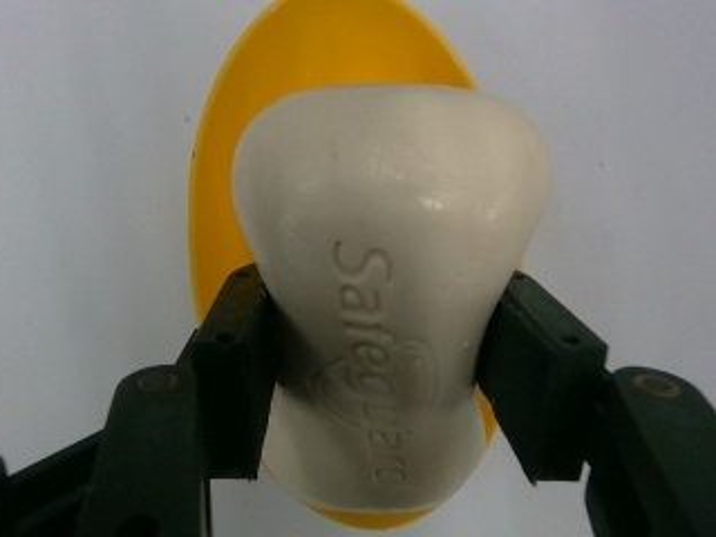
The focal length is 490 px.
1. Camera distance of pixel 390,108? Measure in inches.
2.8 inches
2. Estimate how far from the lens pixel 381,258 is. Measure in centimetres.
7.2 centimetres
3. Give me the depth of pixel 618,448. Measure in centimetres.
6.4 centimetres
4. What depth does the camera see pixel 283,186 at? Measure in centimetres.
7.1 centimetres
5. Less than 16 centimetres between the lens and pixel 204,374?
Yes
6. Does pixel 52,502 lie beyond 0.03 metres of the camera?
Yes
